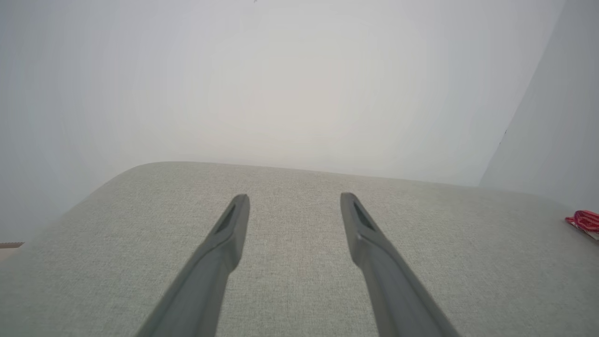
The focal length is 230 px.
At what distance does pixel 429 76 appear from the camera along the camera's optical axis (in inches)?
23.20

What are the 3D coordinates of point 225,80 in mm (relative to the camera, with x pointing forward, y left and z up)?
(567, 178, 196)

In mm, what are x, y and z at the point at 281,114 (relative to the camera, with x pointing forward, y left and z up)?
(611, 43, 118)

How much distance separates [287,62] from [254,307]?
509 millimetres

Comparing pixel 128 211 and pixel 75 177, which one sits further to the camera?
pixel 75 177

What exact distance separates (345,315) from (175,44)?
2.027 feet

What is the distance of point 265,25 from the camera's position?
51.3 centimetres

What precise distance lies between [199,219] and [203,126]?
371mm

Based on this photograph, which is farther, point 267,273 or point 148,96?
point 148,96

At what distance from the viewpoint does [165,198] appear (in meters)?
0.347

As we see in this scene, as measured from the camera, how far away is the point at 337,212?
33.3 centimetres

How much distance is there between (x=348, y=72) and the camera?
57.4 cm

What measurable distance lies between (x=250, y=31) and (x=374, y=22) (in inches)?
11.39

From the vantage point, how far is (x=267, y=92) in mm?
586

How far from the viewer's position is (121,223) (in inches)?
11.55

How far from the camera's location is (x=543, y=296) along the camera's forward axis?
8.65 inches

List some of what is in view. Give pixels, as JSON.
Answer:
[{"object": "garment", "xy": [584, 220]}]

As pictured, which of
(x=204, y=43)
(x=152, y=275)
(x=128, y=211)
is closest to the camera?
(x=152, y=275)
